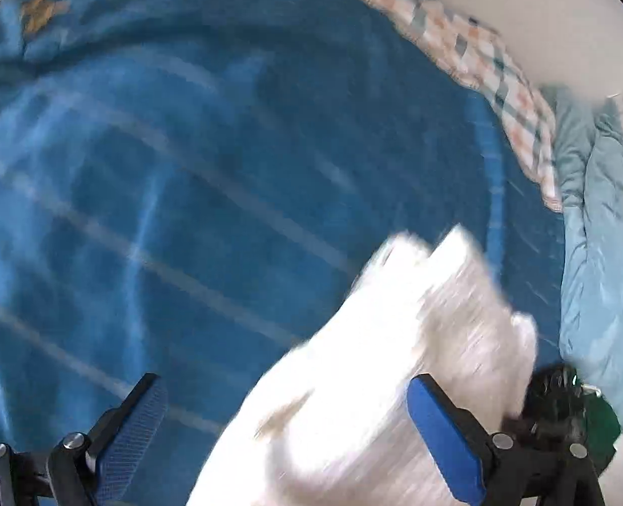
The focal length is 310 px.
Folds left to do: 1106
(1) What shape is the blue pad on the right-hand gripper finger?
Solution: It is a flat, elongated shape, roughly like a rectangle.
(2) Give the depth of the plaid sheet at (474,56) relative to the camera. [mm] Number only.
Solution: 517
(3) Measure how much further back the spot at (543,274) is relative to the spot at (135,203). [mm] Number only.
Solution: 250
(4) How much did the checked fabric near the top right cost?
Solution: The photo can't show what the checked fabric cost.
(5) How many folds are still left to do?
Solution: 1106 folds
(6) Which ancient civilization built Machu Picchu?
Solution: Machu Picchu was built by the Inca.
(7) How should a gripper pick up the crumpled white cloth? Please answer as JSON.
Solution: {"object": "crumpled white cloth", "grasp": "pinch a raised fold between the two fingers", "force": "gentle", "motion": "lift slowly so it doesn't snag"}
